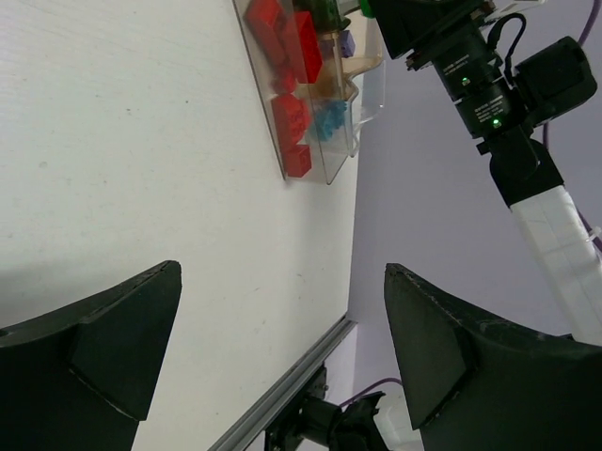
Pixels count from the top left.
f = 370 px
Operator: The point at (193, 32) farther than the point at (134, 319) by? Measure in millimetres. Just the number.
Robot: 193
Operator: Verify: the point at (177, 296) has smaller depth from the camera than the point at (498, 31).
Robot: yes
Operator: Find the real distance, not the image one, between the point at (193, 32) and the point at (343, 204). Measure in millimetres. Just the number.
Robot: 426
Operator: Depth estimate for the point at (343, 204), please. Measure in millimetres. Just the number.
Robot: 672
